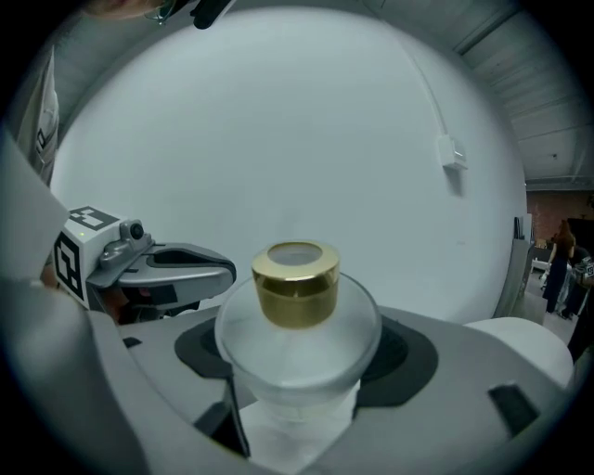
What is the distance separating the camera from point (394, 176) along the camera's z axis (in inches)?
10.17

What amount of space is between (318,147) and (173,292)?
1.000 feet

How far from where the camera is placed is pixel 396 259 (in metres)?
0.28

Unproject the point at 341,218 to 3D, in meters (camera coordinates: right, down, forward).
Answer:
(0.086, -0.033, 0.267)

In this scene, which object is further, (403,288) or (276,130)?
(403,288)

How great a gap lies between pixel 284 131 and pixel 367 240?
27.9 cm

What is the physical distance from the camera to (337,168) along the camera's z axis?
25.4cm

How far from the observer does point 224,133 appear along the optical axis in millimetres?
235

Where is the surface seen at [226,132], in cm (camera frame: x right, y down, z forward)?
(-14.6, -21.4, 23.5)

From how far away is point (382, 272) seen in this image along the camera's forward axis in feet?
0.94

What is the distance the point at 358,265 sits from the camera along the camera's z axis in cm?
28.2

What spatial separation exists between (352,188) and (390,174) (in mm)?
100

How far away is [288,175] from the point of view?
25.3 cm

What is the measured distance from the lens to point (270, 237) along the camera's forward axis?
0.27 m

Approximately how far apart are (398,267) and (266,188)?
1.124 ft

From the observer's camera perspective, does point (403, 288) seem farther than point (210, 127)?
Yes

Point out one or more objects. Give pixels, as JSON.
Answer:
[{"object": "bottle", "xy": [297, 338]}]
